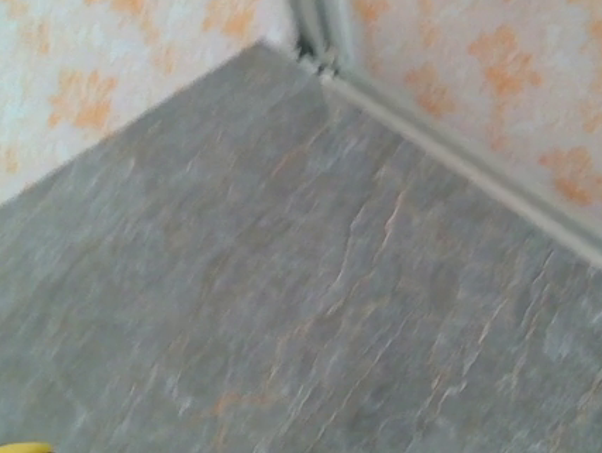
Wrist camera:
1. Depth estimate for the spot at (481, 357), please.
[A] 278 mm [B] 434 mm
[A]
2. If I'm looking through this camera, how far away is the spot at (516, 345)?
[A] 278 mm [B] 528 mm
[A]
3. Give me the depth of the spot at (430, 31).
[A] 402 mm [B] 210 mm
[A]
4. Depth order question: does the spot at (498, 143) come after the spot at (286, 271) going away from the camera?
[A] Yes [B] No
[A]
